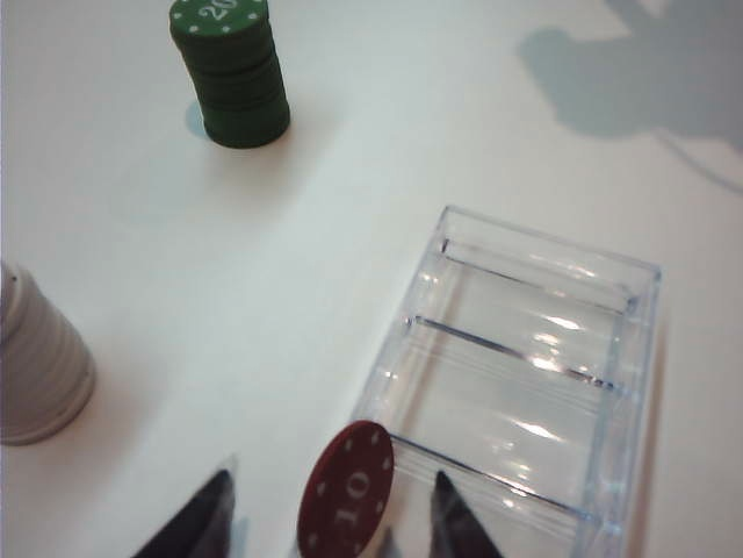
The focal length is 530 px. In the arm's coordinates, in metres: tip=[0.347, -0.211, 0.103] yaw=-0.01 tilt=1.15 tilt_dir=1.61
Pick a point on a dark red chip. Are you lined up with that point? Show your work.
Dark red chip: at (346, 493)
Spot straight below the gripper: (364, 550)
Gap right in the image ≈ -0.003 m
Gap up in the image ≈ 0.011 m
Image right, in the arm's axes = (cos(yaw), sin(yaw)) = (cos(-0.01), sin(-0.01)) = (1.000, -0.010)
Image up, in the arm's axes = (-sin(yaw), cos(yaw)) = (0.010, 1.000)
Move = gap right × image right + gap up × image up = -0.003 × (1.000, -0.010) + 0.011 × (0.010, 1.000) = (-0.003, 0.011) m
Target = tip + move = (0.347, -0.211) + (-0.003, 0.011) = (0.344, -0.200) m
Length of the move = √((-0.003)² + 0.011²) = 0.011 m
Lined up (within 0.02 m)? 0.011 < 0.02, so yes
